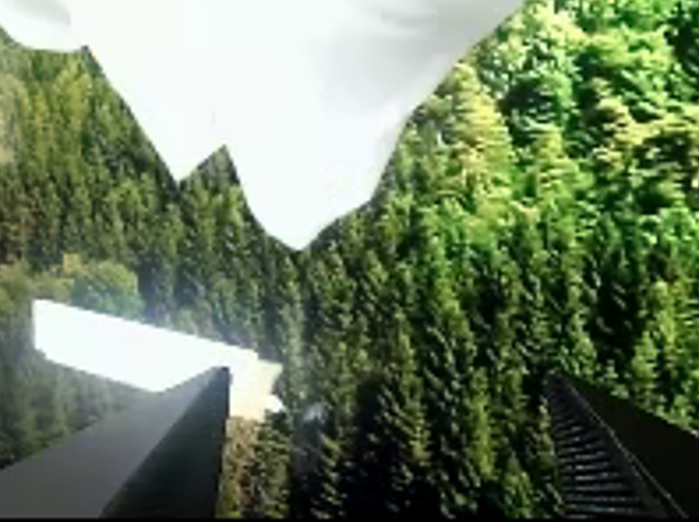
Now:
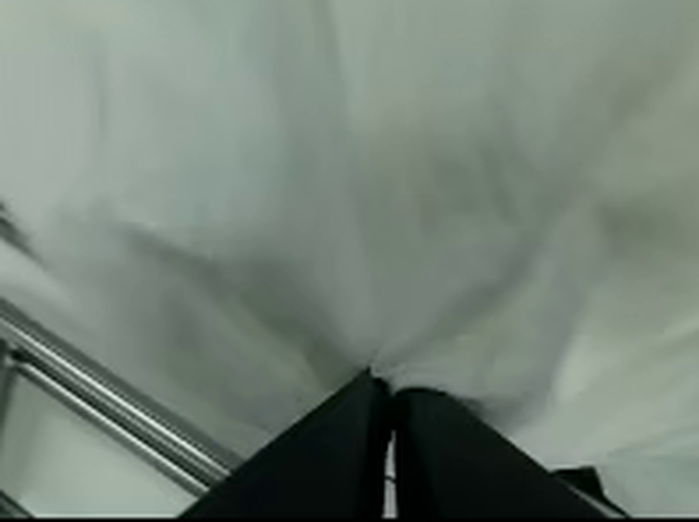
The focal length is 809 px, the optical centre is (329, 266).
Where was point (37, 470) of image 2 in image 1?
out of view
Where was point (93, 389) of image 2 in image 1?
out of view
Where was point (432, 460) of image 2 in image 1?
on the gripper
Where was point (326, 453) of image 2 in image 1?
on the gripper
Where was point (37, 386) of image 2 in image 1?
out of view
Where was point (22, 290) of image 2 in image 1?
out of view
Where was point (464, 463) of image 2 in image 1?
on the gripper
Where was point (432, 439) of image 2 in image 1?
on the gripper
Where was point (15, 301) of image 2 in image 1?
out of view
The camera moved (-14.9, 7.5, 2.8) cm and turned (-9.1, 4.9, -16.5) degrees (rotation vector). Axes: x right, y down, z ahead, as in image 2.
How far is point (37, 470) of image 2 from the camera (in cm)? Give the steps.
Same point in image 1: out of view, so can't triangulate
Estimated depth: about 50.6 cm
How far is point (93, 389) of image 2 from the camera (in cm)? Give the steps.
Same point in image 1: out of view, so can't triangulate
Estimated depth: about 47.6 cm
